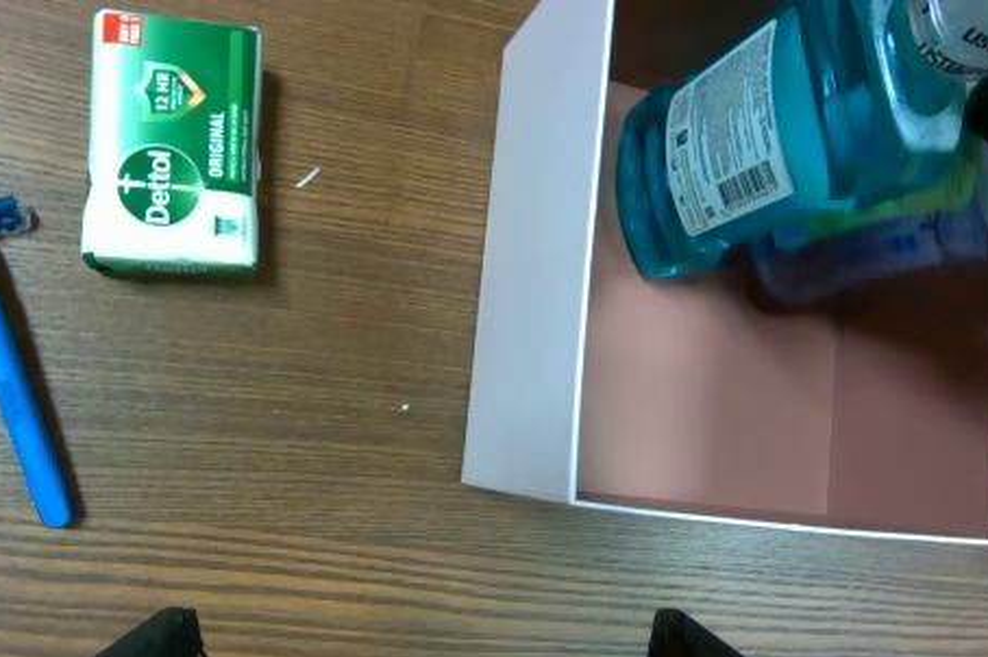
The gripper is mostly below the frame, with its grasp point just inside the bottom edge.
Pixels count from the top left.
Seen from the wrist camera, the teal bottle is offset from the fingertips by 11.9 cm to the right.
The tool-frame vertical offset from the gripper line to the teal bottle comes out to 5.0 cm up.
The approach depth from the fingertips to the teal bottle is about 16.1 cm.
